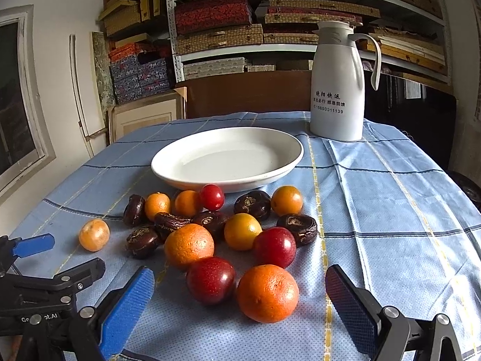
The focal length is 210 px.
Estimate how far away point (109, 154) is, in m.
0.531
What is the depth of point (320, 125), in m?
0.464
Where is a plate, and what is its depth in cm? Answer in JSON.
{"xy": [238, 159], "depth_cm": 38.4}
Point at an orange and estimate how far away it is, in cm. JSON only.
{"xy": [266, 294], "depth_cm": 13.5}
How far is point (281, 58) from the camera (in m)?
1.113
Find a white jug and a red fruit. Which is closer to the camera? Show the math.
White jug: at (338, 75), depth ~ 37.2 cm
Red fruit: at (274, 247), depth ~ 17.5 cm
Compare the depths: 17.5 < 37.2
Answer: red fruit
